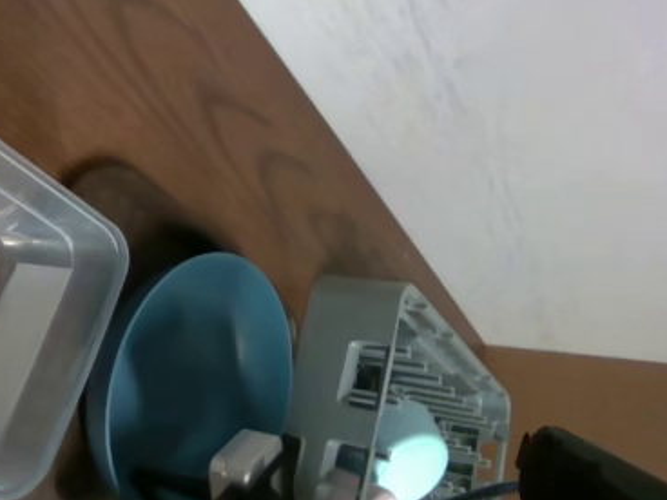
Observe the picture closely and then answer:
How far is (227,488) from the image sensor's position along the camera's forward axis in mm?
297

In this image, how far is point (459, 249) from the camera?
867mm

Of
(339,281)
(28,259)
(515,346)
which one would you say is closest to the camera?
(28,259)

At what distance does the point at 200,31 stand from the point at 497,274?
1.969ft

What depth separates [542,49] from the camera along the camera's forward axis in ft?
1.678

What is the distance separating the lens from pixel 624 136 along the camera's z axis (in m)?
0.588

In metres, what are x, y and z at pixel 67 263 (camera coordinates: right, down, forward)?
(-0.138, 0.007, 0.289)

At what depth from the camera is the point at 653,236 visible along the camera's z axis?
0.734 metres

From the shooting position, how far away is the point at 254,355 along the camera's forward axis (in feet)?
1.645

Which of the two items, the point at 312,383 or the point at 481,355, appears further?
the point at 481,355

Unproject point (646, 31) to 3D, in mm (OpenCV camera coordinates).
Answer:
(229, -163, 478)

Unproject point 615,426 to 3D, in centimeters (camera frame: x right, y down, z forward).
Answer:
(46.4, 29.7, 106.5)

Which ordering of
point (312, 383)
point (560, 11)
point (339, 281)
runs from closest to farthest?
point (560, 11), point (312, 383), point (339, 281)

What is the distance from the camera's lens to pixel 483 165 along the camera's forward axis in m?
0.674

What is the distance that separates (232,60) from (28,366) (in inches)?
13.18

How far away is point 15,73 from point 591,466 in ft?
1.175

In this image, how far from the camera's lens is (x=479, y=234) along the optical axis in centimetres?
81.5

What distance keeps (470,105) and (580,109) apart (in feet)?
0.308

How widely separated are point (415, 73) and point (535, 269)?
0.417 metres

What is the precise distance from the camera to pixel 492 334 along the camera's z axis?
115.5cm

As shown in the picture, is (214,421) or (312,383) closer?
(214,421)

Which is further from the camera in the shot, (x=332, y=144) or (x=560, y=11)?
(x=332, y=144)

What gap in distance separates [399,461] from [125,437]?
0.992 feet
